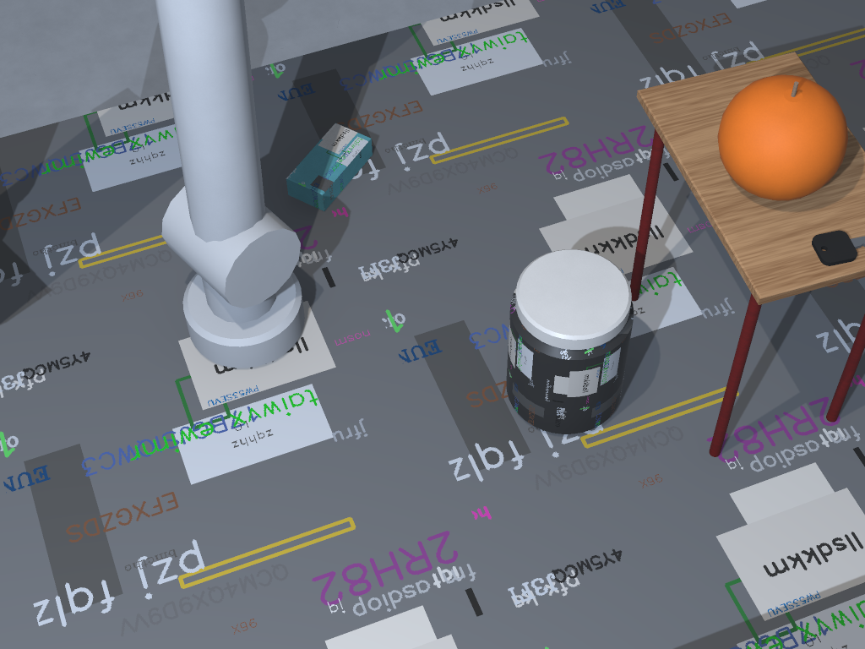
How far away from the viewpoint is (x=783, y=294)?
0.855 meters

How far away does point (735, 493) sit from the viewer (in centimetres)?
100.7

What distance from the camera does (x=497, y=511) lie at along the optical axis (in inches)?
39.39

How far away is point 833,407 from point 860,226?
0.190 metres

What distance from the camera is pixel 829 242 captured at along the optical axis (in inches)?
34.27

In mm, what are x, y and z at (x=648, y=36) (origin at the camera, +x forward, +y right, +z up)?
(1288, 193, 257)

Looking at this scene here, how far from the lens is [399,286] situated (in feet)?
3.678

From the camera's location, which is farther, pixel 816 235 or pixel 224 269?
pixel 224 269

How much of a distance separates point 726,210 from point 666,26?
0.451 meters

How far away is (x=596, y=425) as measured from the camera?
1033 mm

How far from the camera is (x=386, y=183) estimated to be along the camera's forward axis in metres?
1.186

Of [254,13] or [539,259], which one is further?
[254,13]

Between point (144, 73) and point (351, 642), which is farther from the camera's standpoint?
point (144, 73)

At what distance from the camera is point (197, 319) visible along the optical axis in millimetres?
1060

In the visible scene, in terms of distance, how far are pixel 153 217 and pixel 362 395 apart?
0.247 metres

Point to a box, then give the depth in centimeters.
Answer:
(329,166), 116.8 centimeters

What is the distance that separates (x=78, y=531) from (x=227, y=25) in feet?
1.221

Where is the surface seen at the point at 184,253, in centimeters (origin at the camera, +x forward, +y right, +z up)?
(101.0, -17.4, 5.0)
